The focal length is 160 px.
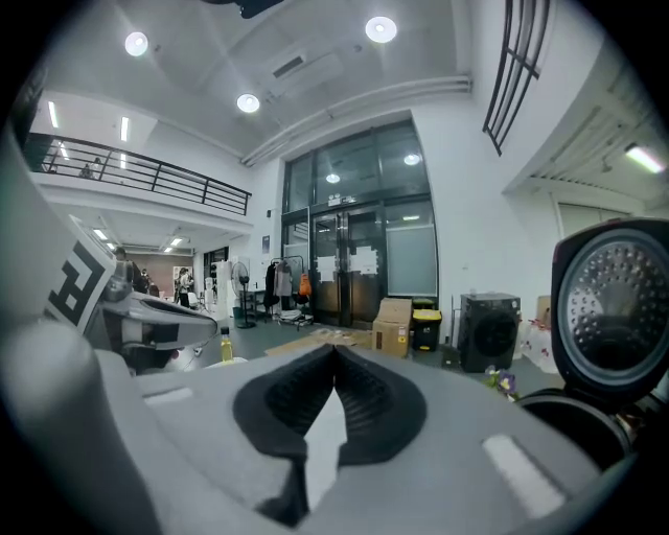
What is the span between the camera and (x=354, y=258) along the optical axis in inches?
119.59

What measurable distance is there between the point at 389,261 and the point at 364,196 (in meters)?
1.344

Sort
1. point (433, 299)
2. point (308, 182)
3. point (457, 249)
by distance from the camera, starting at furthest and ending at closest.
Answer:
point (308, 182) > point (433, 299) > point (457, 249)

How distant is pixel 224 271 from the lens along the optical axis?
386.6cm

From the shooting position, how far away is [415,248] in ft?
8.399

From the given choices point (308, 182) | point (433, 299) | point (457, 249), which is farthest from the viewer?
point (308, 182)

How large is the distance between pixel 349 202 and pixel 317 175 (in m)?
1.316

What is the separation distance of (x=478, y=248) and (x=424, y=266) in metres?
0.904

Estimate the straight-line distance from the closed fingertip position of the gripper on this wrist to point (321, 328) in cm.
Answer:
314.3

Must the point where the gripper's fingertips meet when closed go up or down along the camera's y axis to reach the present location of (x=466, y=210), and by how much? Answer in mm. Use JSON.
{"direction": "up", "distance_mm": 945}

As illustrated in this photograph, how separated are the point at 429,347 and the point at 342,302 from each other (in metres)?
1.771

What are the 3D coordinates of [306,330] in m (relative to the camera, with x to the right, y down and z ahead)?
(-0.579, 1.195, 2.910)

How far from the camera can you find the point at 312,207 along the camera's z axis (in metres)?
3.400

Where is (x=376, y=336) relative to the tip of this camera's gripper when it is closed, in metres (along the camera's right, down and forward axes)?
(0.549, 0.860, 1.880)

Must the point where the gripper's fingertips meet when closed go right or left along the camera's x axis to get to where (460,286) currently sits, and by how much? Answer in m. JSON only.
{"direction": "right", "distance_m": 1.838}

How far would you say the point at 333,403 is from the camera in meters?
0.408

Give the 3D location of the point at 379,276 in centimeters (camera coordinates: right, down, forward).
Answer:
(79.3, 12.9, 280.9)

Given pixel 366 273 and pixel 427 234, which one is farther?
pixel 366 273

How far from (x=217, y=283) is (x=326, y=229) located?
11.882ft

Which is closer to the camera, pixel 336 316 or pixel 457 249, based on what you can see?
pixel 457 249

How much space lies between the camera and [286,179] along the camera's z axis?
386.3 centimetres

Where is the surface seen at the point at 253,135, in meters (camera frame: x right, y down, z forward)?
(-2.168, -3.505, 3.071)

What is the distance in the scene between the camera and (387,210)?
9.140 feet

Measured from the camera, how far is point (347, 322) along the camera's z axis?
120.96 inches

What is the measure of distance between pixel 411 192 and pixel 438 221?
0.765m

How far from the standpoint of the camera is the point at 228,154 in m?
3.294
